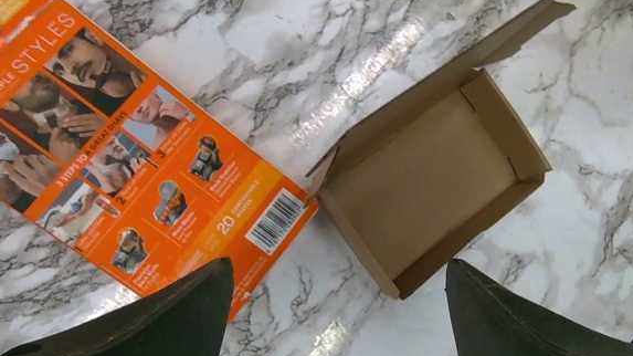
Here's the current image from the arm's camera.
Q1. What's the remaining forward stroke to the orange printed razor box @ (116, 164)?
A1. 8.3 cm.

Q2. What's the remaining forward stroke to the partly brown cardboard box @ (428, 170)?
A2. 12.8 cm.

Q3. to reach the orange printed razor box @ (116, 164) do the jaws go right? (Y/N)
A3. N.

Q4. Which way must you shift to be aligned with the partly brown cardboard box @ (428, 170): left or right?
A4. Right.

